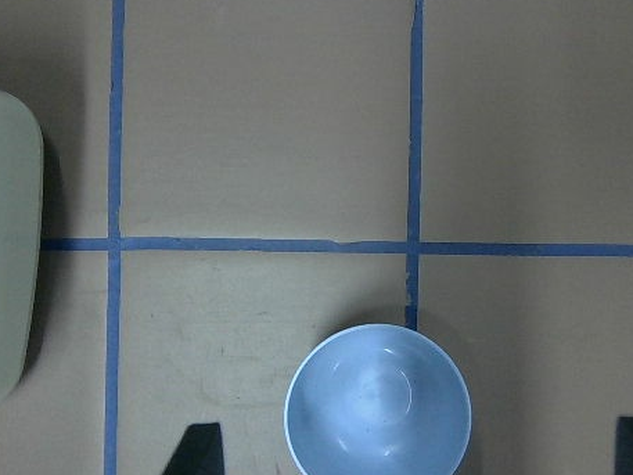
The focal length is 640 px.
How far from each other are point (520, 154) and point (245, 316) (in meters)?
0.258

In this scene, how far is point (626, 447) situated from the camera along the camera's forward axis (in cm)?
13.6

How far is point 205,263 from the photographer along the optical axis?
20.91 inches

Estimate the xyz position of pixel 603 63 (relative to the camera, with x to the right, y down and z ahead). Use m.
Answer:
(0.231, -0.141, 0.497)

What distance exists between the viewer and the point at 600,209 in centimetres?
50.3

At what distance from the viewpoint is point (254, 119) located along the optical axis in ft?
1.714

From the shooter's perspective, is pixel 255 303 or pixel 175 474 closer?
pixel 175 474

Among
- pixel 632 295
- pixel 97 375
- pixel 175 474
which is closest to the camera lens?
pixel 175 474

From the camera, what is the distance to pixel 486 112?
0.507m

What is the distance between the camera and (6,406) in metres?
0.548

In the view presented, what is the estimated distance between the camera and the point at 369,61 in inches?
20.19

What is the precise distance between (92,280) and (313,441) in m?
0.220

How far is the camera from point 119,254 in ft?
1.758

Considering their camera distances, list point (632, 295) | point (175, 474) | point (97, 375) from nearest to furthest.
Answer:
point (175, 474), point (632, 295), point (97, 375)

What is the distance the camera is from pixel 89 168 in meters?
0.535

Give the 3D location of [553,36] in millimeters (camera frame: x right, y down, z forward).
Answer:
(191, -162, 500)

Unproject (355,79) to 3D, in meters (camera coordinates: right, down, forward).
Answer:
(0.031, -0.128, 0.514)

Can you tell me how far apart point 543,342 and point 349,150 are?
22.1cm

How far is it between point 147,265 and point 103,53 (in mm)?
176

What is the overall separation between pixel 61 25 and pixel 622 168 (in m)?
0.470

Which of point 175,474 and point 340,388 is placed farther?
point 340,388

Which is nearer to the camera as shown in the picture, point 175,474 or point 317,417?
point 175,474

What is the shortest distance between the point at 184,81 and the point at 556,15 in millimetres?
306
